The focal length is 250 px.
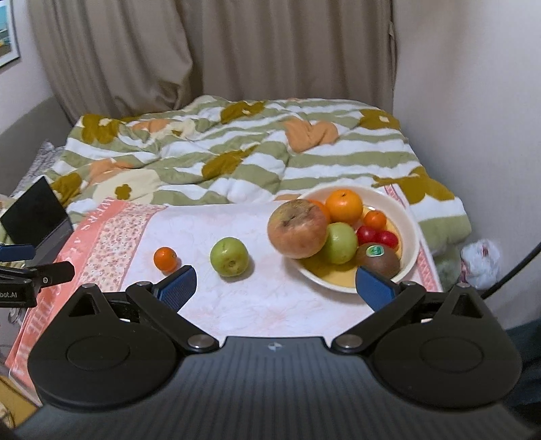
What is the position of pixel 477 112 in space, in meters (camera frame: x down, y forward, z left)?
(-0.311, 0.579, -0.664)

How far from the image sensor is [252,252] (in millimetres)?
369

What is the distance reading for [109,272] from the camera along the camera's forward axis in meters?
0.353

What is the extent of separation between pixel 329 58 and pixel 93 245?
1382 millimetres

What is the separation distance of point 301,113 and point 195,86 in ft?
2.195

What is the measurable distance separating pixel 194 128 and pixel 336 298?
101.7 cm

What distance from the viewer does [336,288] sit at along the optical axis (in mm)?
280

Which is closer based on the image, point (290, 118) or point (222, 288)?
point (222, 288)

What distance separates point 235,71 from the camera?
1293 mm

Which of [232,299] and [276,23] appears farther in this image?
[276,23]

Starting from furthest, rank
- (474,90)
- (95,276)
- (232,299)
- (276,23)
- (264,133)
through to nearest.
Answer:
1. (276,23)
2. (264,133)
3. (474,90)
4. (95,276)
5. (232,299)

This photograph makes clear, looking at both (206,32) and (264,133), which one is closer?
(264,133)

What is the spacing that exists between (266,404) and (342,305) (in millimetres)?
286

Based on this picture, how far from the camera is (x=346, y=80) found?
4.307 ft

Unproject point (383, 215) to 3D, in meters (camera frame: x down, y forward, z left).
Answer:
(0.011, 0.355, -0.165)

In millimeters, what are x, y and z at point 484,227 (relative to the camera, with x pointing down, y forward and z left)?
(63, 614, -693)

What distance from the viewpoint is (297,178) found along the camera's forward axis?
802mm

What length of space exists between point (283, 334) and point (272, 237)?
0.390 ft

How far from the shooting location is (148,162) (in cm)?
94.4

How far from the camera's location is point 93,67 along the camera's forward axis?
1060 mm

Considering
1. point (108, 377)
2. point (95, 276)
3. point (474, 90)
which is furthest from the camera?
point (474, 90)

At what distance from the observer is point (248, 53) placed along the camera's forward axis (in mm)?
1206

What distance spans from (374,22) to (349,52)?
9.71 inches
